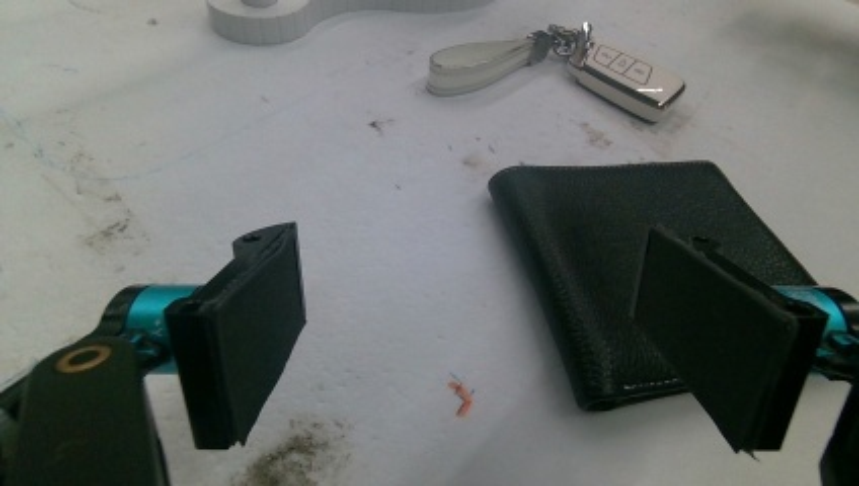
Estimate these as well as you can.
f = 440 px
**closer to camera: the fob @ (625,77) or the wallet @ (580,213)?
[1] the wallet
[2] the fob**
1

